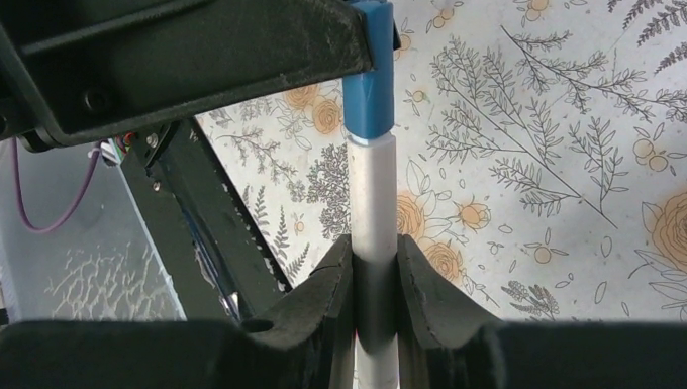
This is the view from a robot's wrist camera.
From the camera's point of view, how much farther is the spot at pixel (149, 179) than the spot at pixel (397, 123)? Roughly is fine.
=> 188 mm
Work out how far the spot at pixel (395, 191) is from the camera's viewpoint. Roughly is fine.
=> 112 mm
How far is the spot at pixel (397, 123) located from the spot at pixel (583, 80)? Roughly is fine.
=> 122 mm
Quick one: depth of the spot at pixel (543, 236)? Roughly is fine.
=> 241 mm
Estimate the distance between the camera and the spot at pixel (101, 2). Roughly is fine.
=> 108 mm
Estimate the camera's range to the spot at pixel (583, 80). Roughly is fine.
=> 232 mm
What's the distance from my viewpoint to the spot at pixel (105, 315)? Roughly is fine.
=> 534 mm
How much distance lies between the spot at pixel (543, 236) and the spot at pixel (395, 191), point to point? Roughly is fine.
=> 165 mm
